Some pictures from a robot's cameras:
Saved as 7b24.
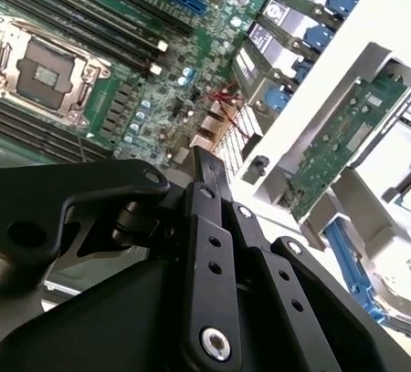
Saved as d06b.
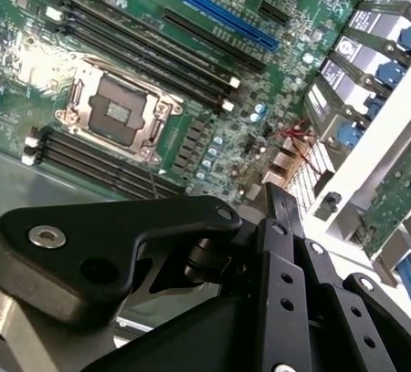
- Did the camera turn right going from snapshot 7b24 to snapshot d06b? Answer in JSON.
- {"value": "no"}
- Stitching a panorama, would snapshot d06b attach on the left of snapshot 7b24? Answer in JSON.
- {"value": "yes"}
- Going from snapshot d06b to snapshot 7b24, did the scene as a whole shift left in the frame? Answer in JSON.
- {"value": "yes"}
